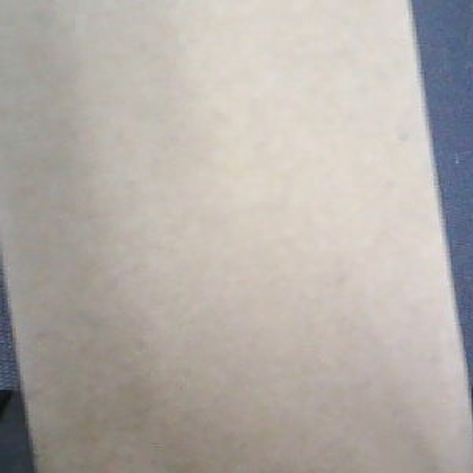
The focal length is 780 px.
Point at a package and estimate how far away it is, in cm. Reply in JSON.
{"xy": [200, 157], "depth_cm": 8.5}
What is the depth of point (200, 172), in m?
0.085
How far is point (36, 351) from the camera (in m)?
0.085
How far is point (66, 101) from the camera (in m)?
0.086
